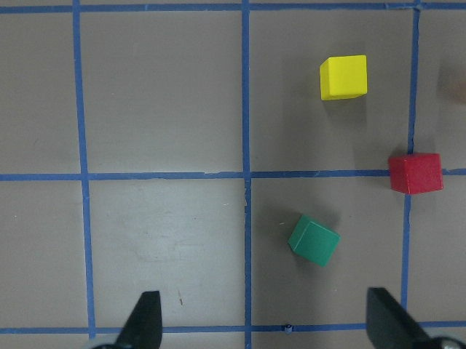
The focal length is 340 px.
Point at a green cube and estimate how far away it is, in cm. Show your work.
Location: (313, 241)
Edges: (294, 230), (332, 252)
Apparent span = sqrt((332 - 294)^2 + (252 - 230)^2) = 44 px
Actual span: about 6.0 cm
Distance = focal length * actual span / apparent span = 340 * 6.0 / 44 = 46.4 cm
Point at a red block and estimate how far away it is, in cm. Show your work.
Location: (416, 172)
Edges: (413, 154), (418, 193)
Apparent span = sqrt((418 - 413)^2 + (193 - 154)^2) = 39 px
Actual span: about 5.3 cm
Distance = focal length * actual span / apparent span = 340 * 5.3 / 39 = 46.2 cm
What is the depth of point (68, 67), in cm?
48.1
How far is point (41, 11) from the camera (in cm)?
47.4
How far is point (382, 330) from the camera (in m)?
0.129
